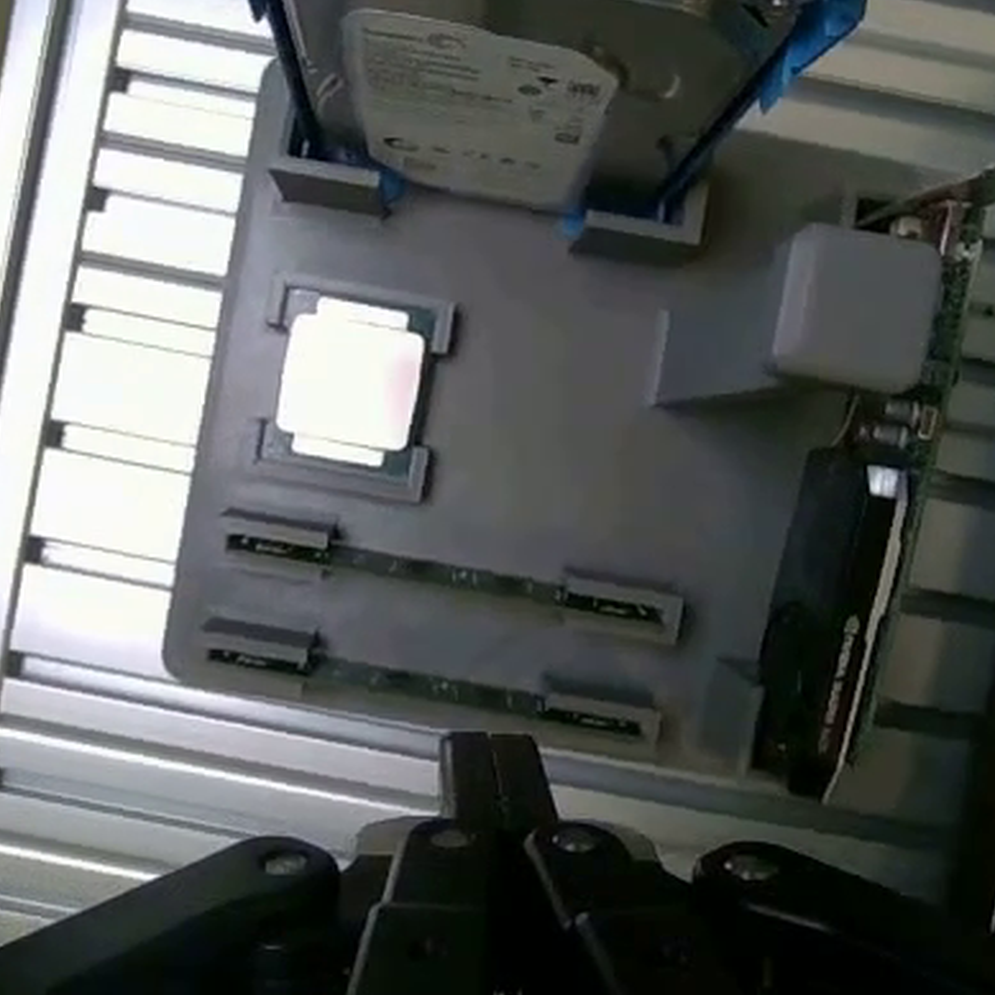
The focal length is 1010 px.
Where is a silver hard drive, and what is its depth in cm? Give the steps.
Position in the image: (487, 67)
Edges: (281, 0), (764, 75)
Apparent span = sqrt((764 - 281)^2 + (75 - 0)^2) = 489 px
Actual span: about 10.0 cm
Depth = focal length * actual span / apparent span = 1010 * 10.0 / 489 = 20.7 cm
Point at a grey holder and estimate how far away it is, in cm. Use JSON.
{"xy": [612, 466], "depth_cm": 32.4}
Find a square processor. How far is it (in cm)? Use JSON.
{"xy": [351, 387], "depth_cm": 31.1}
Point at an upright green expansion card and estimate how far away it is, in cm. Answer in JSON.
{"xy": [858, 543], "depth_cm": 25.4}
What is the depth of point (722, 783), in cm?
33.6
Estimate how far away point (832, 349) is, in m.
0.188
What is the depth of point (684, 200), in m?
0.289
